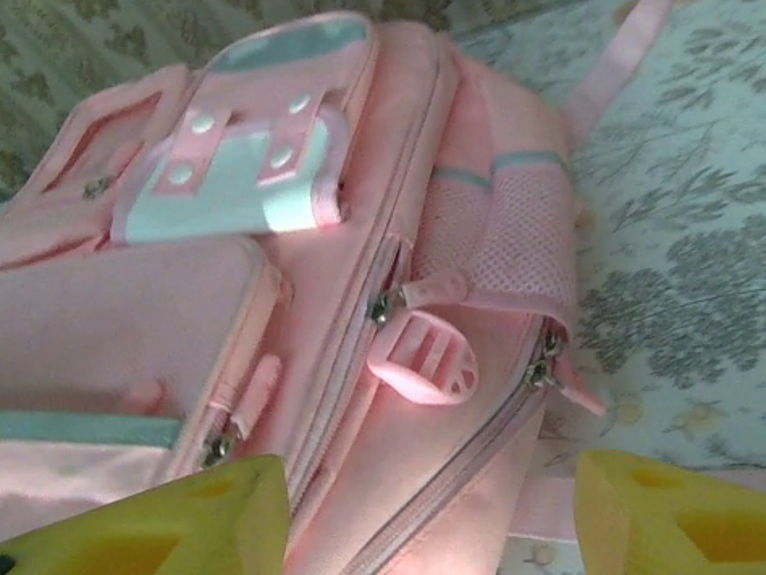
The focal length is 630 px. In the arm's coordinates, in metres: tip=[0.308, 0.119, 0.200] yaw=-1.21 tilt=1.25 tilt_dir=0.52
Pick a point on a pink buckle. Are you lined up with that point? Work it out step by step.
Pink buckle: pixel (427, 357)
Going straight down, the gripper lands: below the picture
Gap right in the picture ≈ -0.040 m
Gap up in the picture ≈ 0.086 m
Picture right, in the arm's axes = (cos(yaw), sin(yaw)) = (cos(-1.21), sin(-1.21)) = (0.353, -0.936)
Picture up, in the arm's axes = (-sin(yaw), cos(yaw)) = (0.936, 0.353)
Move = gap right × picture right + gap up × picture up = -0.040 × (0.353, -0.936) + 0.086 × (0.936, 0.353) = (0.066, 0.068) m
Goal = tip + move = (0.308, 0.119) + (0.066, 0.068) = (0.374, 0.187) m
Length of the move = √(0.066² + 0.068²) = 0.095 m
Lined up (within 0.02 m)? 0.095 ≥ 0.02, so no
